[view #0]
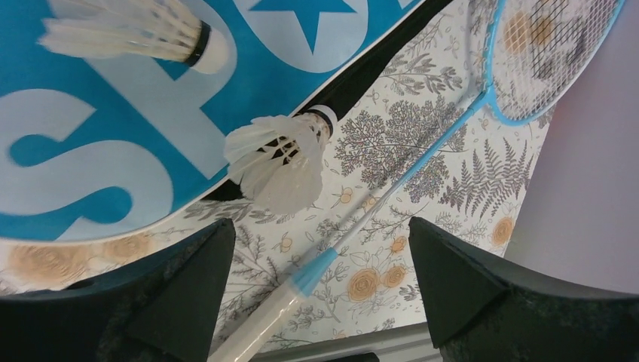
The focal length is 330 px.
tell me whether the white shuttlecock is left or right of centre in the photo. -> left
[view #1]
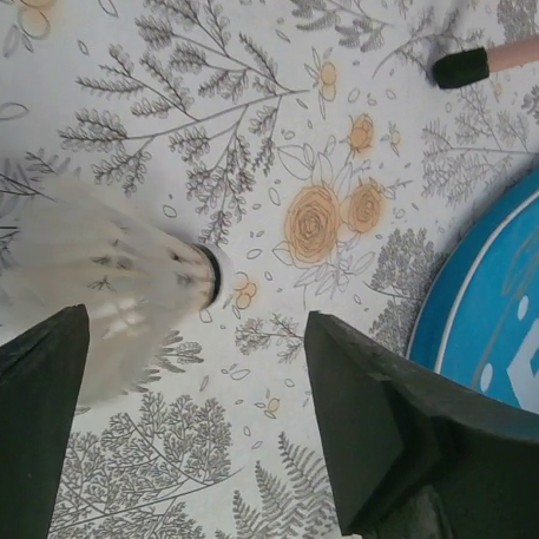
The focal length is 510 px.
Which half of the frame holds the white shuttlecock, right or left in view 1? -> left
